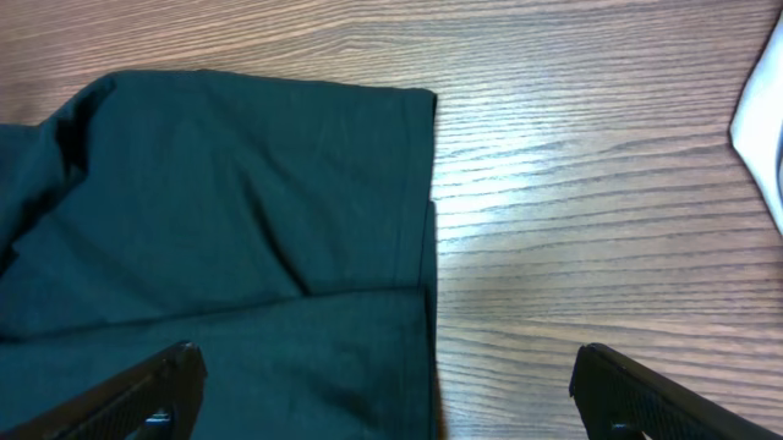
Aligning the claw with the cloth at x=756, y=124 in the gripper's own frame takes 21.6 cm right and 2.6 cm up.
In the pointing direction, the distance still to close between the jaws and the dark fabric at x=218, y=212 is 22.3 cm.
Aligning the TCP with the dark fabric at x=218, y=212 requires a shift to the left.
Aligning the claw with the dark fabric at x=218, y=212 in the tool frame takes 14.0 cm left and 5.8 cm down.
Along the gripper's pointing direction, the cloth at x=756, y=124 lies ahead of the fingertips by 16.4 cm.
